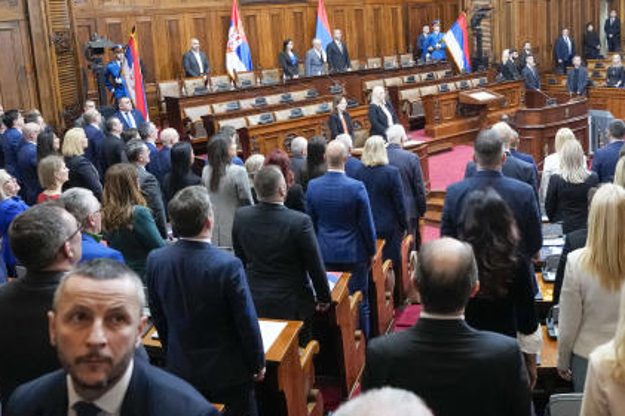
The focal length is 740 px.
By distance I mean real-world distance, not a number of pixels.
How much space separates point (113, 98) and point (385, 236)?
5796mm

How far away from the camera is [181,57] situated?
12659mm

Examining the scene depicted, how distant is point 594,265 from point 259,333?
129 centimetres

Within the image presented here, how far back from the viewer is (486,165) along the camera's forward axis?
3.67 m

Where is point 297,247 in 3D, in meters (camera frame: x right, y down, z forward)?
(-0.06, 0.19, 3.68)

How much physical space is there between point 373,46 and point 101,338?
13.7 metres

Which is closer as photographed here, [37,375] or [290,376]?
[37,375]

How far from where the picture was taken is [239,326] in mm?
2926

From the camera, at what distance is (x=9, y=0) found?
961 cm

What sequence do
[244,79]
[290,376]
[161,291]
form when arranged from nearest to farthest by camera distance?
[161,291]
[290,376]
[244,79]

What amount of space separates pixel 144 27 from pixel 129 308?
11192 mm

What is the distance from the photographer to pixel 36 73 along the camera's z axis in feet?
32.6

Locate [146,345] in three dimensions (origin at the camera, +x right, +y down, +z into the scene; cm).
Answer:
(-75, 64, 370)

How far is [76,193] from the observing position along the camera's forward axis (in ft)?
10.8

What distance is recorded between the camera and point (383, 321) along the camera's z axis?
532 cm

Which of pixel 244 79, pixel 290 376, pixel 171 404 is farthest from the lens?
pixel 244 79

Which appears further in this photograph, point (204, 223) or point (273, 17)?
point (273, 17)

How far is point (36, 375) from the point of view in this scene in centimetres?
254

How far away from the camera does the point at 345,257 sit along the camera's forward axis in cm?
456

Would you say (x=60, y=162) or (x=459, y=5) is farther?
(x=459, y=5)

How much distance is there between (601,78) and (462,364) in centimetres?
1415

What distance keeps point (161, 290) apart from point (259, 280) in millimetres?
870

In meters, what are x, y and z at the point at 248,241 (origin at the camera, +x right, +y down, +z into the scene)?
(-0.30, 0.16, 3.77)
